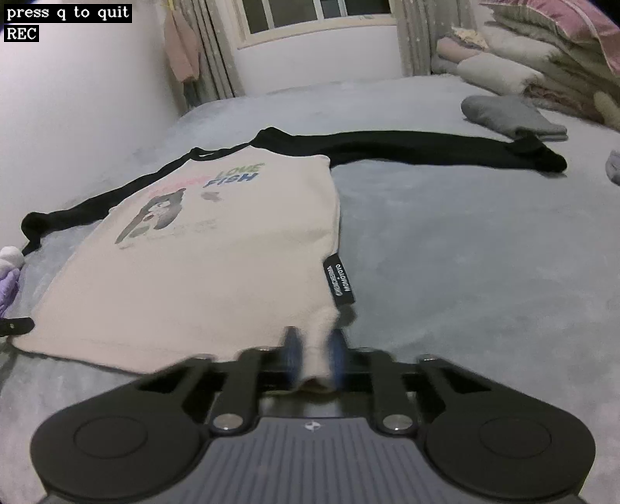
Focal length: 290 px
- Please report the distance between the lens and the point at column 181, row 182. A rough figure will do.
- The point at column 181, row 182 is at a depth of 40 centimetres.
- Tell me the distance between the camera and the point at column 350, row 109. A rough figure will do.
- The photo places the point at column 350, row 109 at a depth of 60 centimetres.
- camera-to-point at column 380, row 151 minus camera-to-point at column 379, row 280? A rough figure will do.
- Seen from the camera, the point at column 380, row 151 lies further off than the point at column 379, row 280 by about 15 centimetres.
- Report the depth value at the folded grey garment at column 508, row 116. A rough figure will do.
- The camera is separated from the folded grey garment at column 508, row 116 by 37 centimetres.
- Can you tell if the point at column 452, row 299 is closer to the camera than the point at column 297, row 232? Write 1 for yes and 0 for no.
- 1
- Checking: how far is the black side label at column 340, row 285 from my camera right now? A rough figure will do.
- The black side label at column 340, row 285 sits 16 centimetres from the camera.
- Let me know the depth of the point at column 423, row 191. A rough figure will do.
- The point at column 423, row 191 has a depth from the camera of 25 centimetres.
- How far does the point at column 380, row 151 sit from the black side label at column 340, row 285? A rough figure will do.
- The actual distance between the black side label at column 340, row 285 and the point at column 380, row 151 is close to 24 centimetres.
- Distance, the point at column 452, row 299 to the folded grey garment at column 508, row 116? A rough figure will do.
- Taking depth into account, the point at column 452, row 299 and the folded grey garment at column 508, row 116 are 44 centimetres apart.
